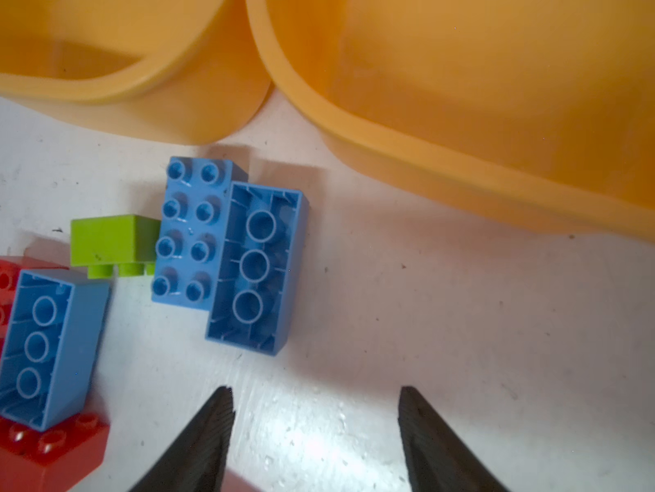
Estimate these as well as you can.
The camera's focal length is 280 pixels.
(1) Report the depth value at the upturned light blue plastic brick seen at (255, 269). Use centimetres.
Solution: The camera is 11.9 cm from the upturned light blue plastic brick seen at (255, 269).
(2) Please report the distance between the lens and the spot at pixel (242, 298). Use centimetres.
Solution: It's 11.6 cm away.
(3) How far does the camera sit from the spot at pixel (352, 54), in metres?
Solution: Around 0.134 m.
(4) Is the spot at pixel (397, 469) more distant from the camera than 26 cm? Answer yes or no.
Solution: no
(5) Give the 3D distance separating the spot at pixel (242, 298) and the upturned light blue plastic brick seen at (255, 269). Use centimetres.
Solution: That's roughly 1.3 cm.
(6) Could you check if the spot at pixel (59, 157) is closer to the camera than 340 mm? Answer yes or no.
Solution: yes
